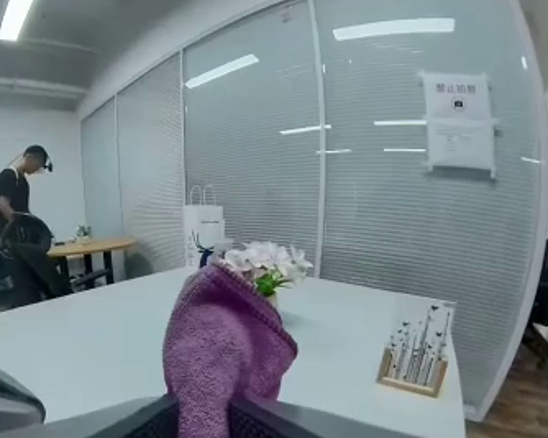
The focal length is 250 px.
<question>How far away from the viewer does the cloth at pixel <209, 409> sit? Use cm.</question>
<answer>Its depth is about 8.1 centimeters.</answer>
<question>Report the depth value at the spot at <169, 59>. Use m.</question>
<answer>Maybe 2.136 meters.</answer>
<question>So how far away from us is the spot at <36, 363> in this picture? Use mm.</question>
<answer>I'd estimate 255 millimeters.</answer>
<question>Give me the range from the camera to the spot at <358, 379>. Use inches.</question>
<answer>Approximately 14.1 inches.</answer>
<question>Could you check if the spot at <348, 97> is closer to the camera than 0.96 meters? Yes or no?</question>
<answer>no</answer>
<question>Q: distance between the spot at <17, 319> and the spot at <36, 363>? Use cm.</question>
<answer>Close to 28.5 centimeters.</answer>
